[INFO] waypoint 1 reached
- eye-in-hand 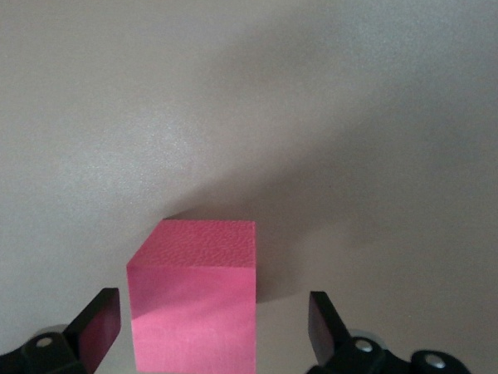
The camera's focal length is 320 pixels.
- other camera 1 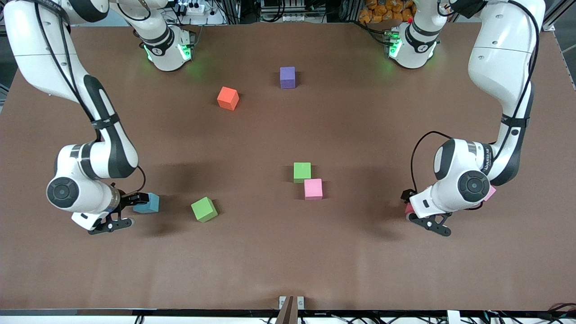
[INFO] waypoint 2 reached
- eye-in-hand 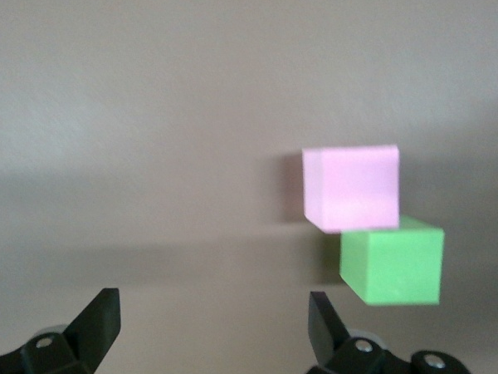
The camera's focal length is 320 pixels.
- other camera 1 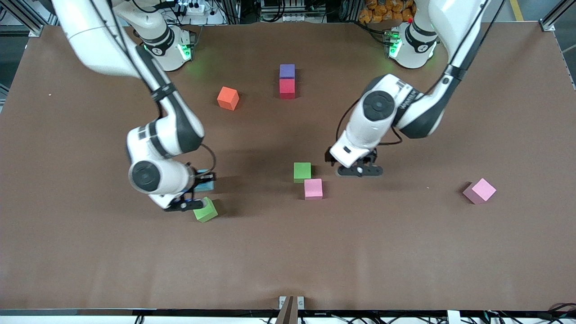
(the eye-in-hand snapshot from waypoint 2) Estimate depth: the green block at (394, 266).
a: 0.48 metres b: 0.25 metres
b
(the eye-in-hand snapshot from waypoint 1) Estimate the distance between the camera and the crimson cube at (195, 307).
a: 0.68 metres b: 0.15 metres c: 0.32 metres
b
